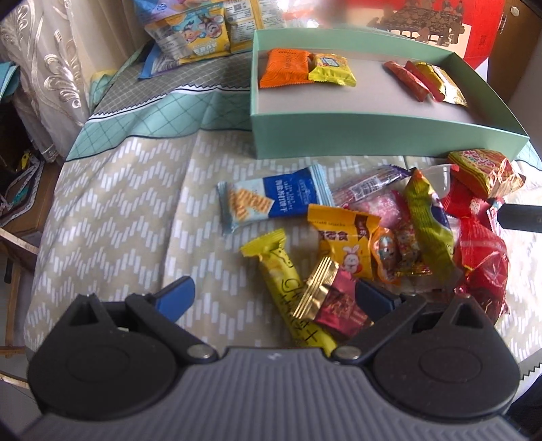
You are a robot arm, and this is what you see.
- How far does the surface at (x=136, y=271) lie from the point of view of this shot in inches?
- about 8.0 in
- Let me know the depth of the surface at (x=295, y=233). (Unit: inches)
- about 8.5 in
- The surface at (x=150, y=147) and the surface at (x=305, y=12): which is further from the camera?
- the surface at (x=305, y=12)
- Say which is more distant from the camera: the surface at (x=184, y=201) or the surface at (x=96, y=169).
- the surface at (x=96, y=169)
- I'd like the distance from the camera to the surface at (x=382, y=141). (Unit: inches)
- about 9.1 in
